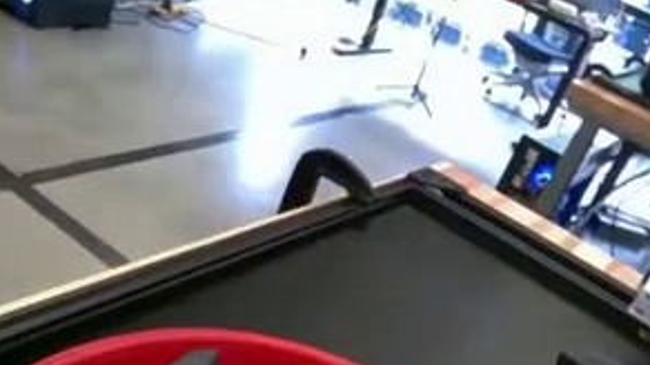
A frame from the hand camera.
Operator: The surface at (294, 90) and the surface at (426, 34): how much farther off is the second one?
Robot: roughly 1.14 m
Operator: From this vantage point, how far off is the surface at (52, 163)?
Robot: roughly 2.43 m
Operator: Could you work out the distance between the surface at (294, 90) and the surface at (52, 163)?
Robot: roughly 1.87 m
